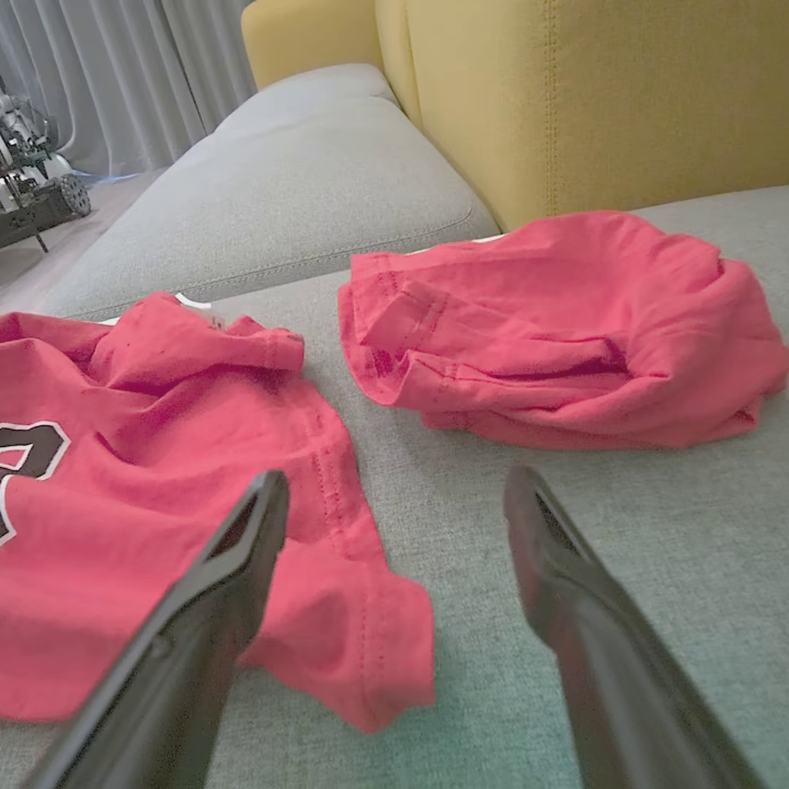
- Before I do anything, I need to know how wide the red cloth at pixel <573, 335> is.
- 165 millimeters.
